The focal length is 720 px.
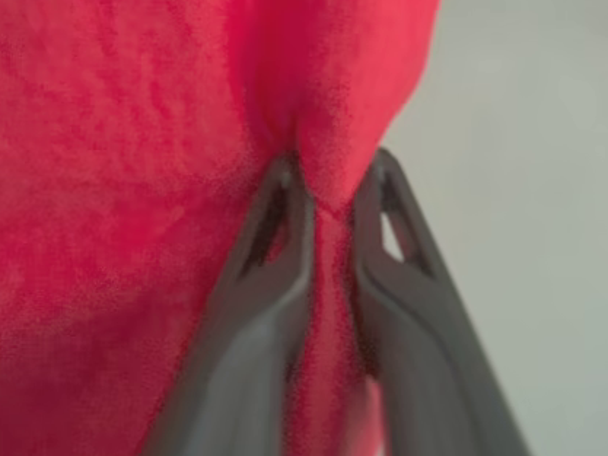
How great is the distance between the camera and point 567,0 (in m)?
1.363

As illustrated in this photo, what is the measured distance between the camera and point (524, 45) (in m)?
1.257

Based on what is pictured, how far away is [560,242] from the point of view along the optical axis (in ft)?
4.276

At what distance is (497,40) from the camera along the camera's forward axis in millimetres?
1187

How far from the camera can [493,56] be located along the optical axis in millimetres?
1173

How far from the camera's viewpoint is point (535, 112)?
1.275m
